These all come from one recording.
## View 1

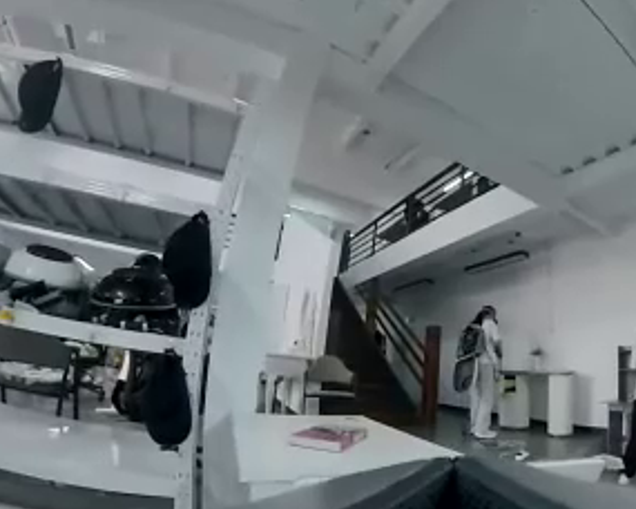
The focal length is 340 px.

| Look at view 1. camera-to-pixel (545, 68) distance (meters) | 1.7 |
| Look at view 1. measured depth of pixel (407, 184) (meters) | 7.4 |
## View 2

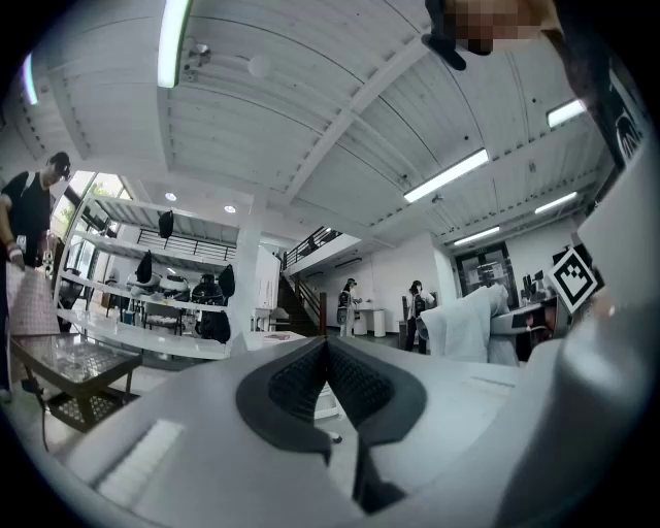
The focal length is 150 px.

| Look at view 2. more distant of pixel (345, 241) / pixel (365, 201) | pixel (345, 241) |
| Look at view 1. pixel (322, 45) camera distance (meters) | 2.1 |
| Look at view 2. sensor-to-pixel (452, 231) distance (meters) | 3.7 |
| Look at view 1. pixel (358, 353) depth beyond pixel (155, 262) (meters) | 3.5 |
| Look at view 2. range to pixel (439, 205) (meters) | 2.7 |
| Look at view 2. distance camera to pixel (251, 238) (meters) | 2.0 |
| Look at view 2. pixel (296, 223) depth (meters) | 7.6 |
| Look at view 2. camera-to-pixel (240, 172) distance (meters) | 2.0 |
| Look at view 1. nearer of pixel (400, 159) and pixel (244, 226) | pixel (244, 226) |
